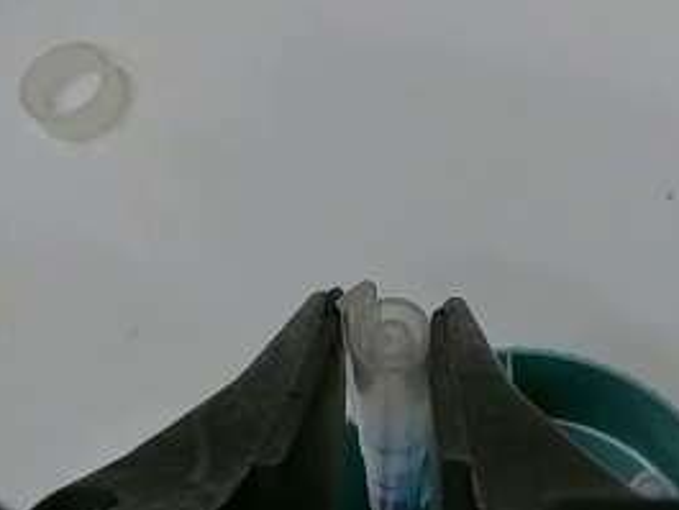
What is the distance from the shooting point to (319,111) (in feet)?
1.67

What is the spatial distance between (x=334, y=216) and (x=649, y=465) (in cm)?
20.1

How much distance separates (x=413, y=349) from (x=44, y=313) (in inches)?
15.10

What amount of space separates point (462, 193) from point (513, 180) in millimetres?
25

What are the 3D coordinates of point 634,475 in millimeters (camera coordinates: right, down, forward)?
(100, 74, 337)

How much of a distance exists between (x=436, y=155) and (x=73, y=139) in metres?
0.19

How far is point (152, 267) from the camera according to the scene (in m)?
0.49

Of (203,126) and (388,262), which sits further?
(203,126)

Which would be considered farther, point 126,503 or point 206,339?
point 206,339

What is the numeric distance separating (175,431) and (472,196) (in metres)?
0.38

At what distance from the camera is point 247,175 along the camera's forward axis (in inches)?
19.70

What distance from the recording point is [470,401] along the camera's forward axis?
10.3 centimetres

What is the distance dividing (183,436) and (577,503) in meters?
0.07

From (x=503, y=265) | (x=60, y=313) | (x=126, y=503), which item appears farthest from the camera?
(x=60, y=313)

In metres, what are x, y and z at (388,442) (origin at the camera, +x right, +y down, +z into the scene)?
(0.008, 0.029, 0.157)

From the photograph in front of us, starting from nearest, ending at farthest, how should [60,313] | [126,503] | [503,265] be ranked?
[126,503]
[503,265]
[60,313]

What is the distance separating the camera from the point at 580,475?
0.274ft

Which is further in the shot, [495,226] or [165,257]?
[165,257]

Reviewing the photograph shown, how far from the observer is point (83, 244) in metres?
0.50

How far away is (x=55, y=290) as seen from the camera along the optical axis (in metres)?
0.50

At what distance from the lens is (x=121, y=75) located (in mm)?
547

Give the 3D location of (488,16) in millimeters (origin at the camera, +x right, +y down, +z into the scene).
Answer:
(77, -123, 510)

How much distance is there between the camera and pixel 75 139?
0.53 meters
